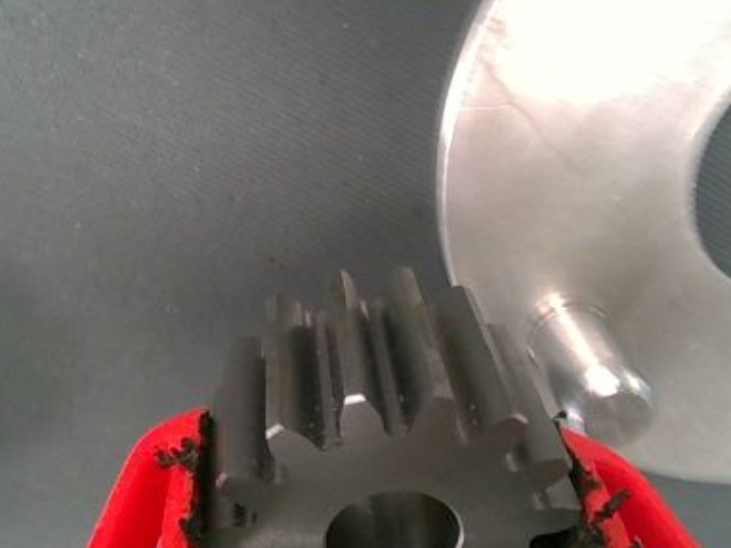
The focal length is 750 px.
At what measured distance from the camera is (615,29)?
0.402 ft

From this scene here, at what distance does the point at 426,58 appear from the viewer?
128 mm

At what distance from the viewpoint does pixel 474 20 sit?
0.123 meters

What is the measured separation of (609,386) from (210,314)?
7.5 cm

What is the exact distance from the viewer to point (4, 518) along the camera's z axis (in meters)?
0.168

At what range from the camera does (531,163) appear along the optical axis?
131 mm

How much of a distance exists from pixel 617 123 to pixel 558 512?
0.240 ft

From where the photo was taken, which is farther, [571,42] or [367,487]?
[571,42]

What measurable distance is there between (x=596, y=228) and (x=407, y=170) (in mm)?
36

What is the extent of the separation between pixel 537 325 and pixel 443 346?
59 millimetres

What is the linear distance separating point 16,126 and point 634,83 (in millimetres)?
107

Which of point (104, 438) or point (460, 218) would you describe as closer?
point (460, 218)

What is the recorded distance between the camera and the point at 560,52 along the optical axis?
124mm

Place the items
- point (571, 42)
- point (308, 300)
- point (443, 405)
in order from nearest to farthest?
point (443, 405), point (571, 42), point (308, 300)

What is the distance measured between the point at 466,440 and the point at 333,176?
0.229 ft

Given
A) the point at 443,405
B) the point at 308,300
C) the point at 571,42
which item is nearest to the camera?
the point at 443,405

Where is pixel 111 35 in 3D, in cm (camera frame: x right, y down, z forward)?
(-4.3, -4.0, 12.3)

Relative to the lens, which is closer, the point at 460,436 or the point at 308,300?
the point at 460,436

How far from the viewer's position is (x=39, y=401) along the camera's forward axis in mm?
154

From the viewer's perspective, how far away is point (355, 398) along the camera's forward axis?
75 millimetres

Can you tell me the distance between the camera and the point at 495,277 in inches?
5.54

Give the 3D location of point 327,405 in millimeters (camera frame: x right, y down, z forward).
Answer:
(-4, 14, 80)

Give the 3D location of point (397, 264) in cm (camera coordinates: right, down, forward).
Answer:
(0.6, -0.2, 14.4)
